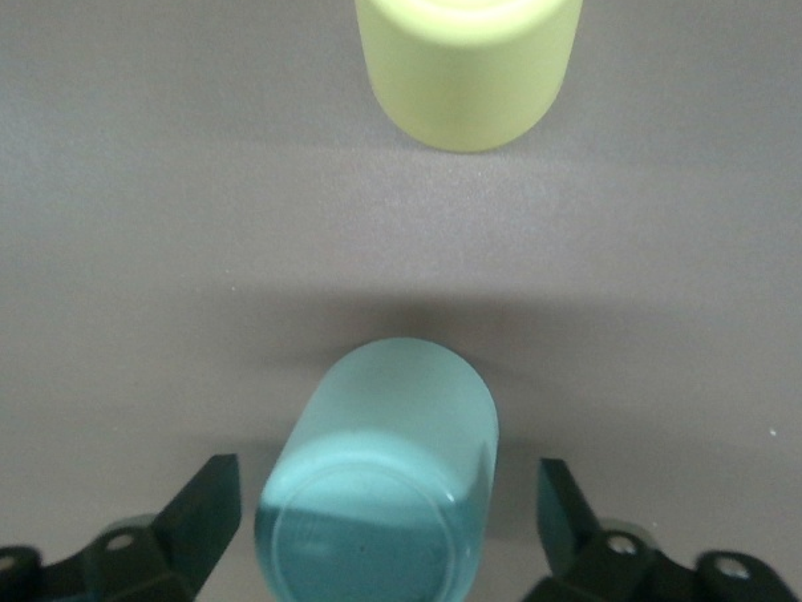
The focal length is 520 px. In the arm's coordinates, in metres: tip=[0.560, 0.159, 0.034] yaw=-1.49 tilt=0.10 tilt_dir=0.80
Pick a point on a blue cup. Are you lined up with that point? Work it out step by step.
Blue cup: pixel (376, 496)
Where the gripper would land: (394, 472)
Gap right in the picture: about 0.002 m
Gap up in the picture: about 0.013 m (as if seen from straight overhead; perspective puts the point's pixel below the landing spot)
Picture right, in the arm's axes = (cos(yaw), sin(yaw)) = (cos(-1.49), sin(-1.49)) = (0.081, -0.997)
Picture up, in the arm's axes = (-sin(yaw), cos(yaw)) = (0.997, 0.081)
Move = gap right * picture right + gap up * picture up = 0.002 * (0.081, -0.997) + 0.013 * (0.997, 0.081) = (0.013, -0.001) m
Target = tip + move = (0.560, 0.159) + (0.013, -0.001) = (0.573, 0.158) m
Distance to move = sqrt(0.013^2 + (-0.001)^2) = 0.013 m
Lined up (within 0.02 m)? 0.013 < 0.02, so yes
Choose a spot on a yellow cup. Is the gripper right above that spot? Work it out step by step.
Yellow cup: pixel (468, 43)
Where the gripper would land: (394, 472)
Gap right in the picture: about 0.023 m
Gap up in the picture: about 0.116 m
Picture right, in the arm's axes = (cos(yaw), sin(yaw)) = (cos(-1.49), sin(-1.49)) = (0.081, -0.997)
Picture up, in the arm's axes = (-sin(yaw), cos(yaw)) = (0.997, 0.081)
Move = gap right * picture right + gap up * picture up = 0.023 * (0.081, -0.997) + 0.116 * (0.997, 0.081) = (0.118, -0.014) m
Target = tip + move = (0.560, 0.159) + (0.118, -0.014) = (0.678, 0.145) m
Distance to move = sqrt(0.118^2 + (-0.014)^2) = 0.119 m
Lined up (within 0.02 m)? 0.119 >= 0.02, so no
